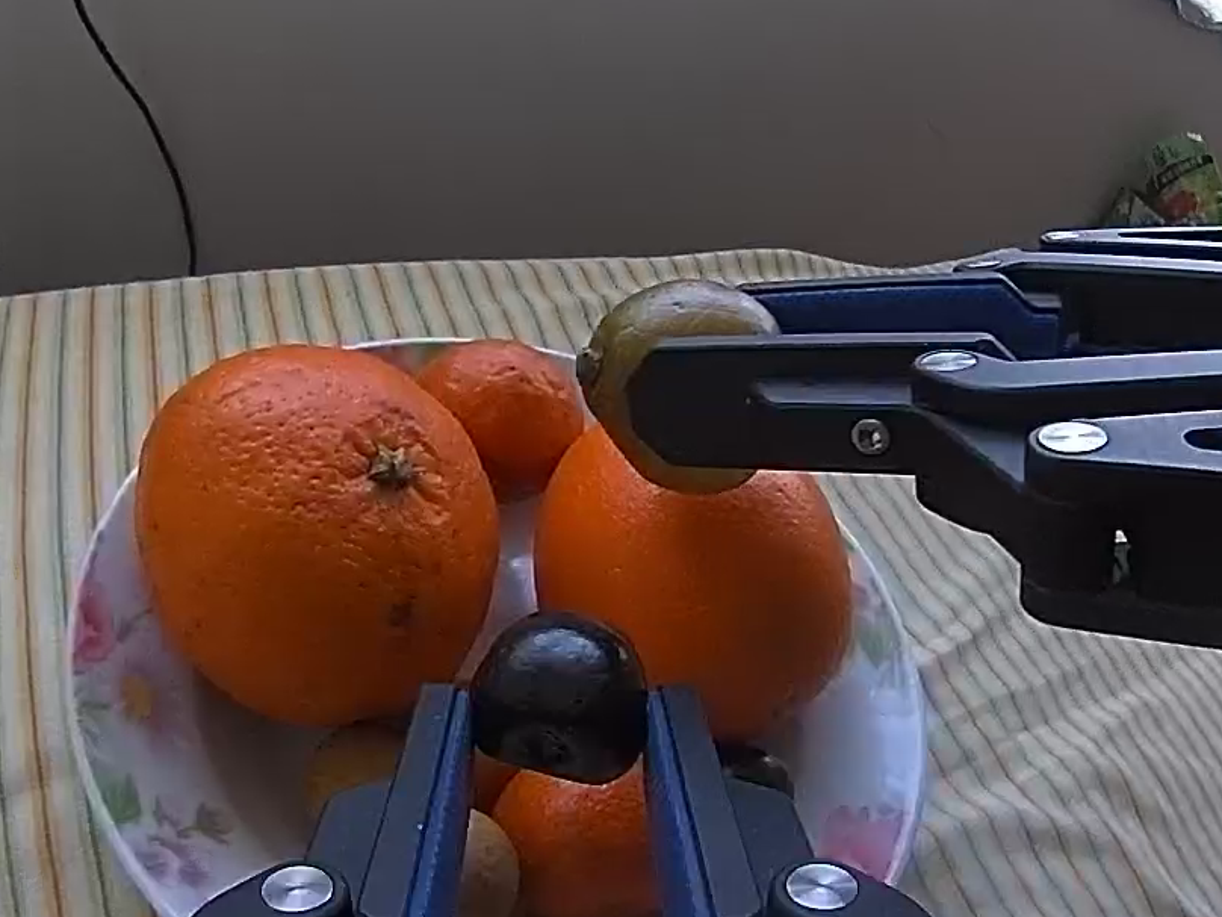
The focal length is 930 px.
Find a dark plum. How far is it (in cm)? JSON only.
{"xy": [557, 710], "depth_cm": 11.3}
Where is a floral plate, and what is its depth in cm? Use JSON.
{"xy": [123, 677], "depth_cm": 15.3}
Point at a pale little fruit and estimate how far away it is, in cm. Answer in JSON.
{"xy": [489, 881], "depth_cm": 13.5}
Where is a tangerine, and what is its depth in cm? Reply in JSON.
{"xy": [504, 412], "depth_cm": 19.6}
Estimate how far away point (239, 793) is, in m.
0.154
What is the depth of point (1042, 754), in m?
0.220
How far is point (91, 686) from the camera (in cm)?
14.6
